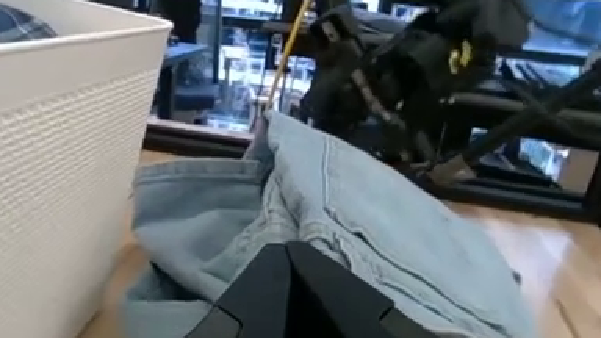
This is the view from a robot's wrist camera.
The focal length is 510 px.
[request] Depth reading at pixel 345,97, in inches? No need to be exact. Use a full sentence.
[reply] As far as I can tell, pixel 345,97 is 21 inches from the camera.
[request] what is distance of pixel 223,168 to the camera
In inches, please. No need to be exact. Use a full sentence.
[reply] Pixel 223,168 lies at roughly 16 inches from the camera.
[request] What's the camera's distance to pixel 273,227, in inches? No need to be exact. Use a full sentence.
[reply] Relative to the camera, pixel 273,227 sits at a depth of 11 inches.
[request] Range to pixel 2,194, in inches? No need to be exact. Use a full sentence.
[reply] From the viewpoint of this photo, pixel 2,194 is 7 inches away.
[request] Of pixel 575,332 and pixel 562,279, which one is farther from the camera? Use a full sentence.
[reply] Measured from the camera, the farther of pixel 562,279 and pixel 575,332 is pixel 562,279.
